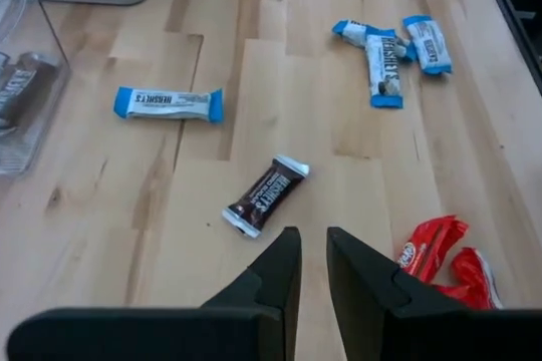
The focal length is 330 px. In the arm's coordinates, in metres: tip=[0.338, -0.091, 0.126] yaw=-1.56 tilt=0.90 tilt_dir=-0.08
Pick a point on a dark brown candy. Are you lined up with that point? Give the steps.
Dark brown candy: pixel (247, 214)
Going straight down, the gripper lands at: (280, 309)
Gap right in the picture ≈ -0.025 m
Gap up in the picture ≈ 0.064 m
Picture right, in the arm's axes = (cos(yaw), sin(yaw)) = (cos(-1.56), sin(-1.56)) = (0.011, -1.000)
Picture up, in the arm's axes = (-sin(yaw), cos(yaw)) = (1.000, 0.011)
Move = gap right · picture right + gap up · picture up = -0.025 · (0.011, -1.000) + 0.064 · (1.000, 0.011) = (0.064, 0.026) m
Goal = tip + move = (0.338, -0.091) + (0.064, 0.026) = (0.402, -0.065) m
Distance to move = √(0.064² + 0.026²) = 0.069 m
Lined up (within 0.02 m)? 0.069 ≥ 0.02, so no
